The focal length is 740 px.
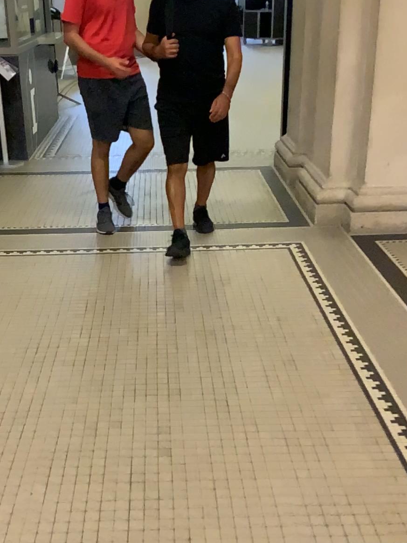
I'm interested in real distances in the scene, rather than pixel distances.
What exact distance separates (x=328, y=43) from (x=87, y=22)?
152cm

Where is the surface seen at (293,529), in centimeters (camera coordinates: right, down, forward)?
(25, 73, 211)

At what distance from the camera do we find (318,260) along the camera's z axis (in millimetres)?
4203

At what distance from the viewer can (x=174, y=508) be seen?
2.20 m

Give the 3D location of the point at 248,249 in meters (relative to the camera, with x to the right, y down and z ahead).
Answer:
(0.26, -0.13, 4.37)

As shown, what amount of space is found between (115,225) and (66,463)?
2.58m

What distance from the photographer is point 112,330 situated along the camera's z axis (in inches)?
132

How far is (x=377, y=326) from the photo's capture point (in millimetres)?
3368

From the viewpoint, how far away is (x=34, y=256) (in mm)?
4282

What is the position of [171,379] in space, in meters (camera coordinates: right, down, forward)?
(-0.13, 0.43, 2.94)

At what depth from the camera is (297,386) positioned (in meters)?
2.89

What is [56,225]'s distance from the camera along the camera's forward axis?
190 inches

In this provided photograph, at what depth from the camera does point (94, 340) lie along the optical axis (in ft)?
10.6

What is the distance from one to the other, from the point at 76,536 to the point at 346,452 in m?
0.93

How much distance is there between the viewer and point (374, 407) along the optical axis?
2742mm

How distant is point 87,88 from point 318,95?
5.04 feet
